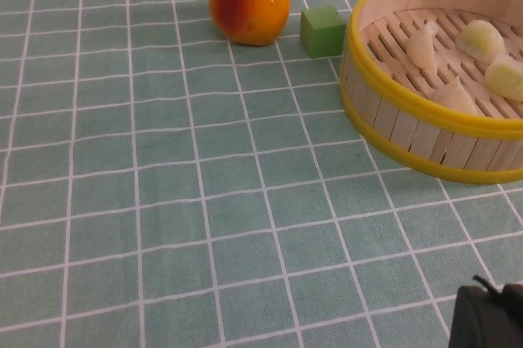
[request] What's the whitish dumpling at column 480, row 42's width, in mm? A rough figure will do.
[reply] 42
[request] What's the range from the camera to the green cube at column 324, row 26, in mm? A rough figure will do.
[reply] 473
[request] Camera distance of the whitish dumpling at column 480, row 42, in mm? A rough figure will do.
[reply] 455
